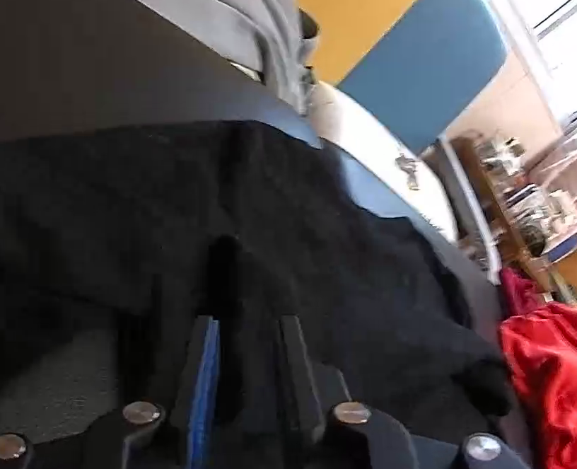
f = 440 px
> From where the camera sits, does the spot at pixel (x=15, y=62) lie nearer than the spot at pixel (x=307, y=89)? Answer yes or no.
Yes.
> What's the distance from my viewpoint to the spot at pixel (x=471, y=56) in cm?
106.5 centimeters.
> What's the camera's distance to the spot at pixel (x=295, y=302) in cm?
26.9 centimeters.
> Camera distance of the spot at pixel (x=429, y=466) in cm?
7.4 centimeters.
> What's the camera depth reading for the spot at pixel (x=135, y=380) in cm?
18.1 centimeters.
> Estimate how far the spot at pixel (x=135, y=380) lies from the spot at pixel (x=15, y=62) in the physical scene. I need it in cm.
19.9 centimeters.
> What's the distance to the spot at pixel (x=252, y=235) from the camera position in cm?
26.9 centimeters.
